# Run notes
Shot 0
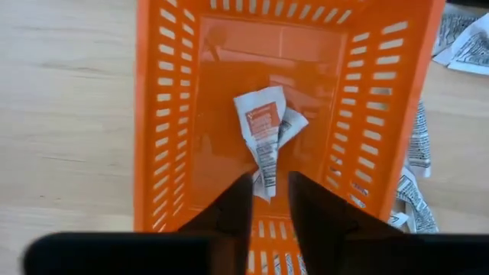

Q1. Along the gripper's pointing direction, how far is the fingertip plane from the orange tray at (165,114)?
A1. 16 millimetres.

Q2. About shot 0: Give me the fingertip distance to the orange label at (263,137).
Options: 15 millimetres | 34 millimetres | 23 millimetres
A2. 34 millimetres

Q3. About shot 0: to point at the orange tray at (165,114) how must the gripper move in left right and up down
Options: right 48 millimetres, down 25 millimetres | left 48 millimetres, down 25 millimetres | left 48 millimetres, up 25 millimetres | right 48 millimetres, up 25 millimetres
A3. left 48 millimetres, up 25 millimetres

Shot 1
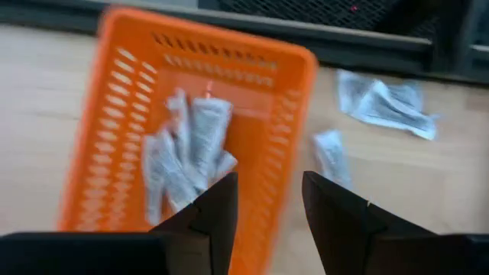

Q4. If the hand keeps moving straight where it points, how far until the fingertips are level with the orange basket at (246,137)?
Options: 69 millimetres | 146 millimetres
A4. 69 millimetres

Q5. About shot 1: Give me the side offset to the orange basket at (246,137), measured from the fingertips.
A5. Left 10 millimetres.

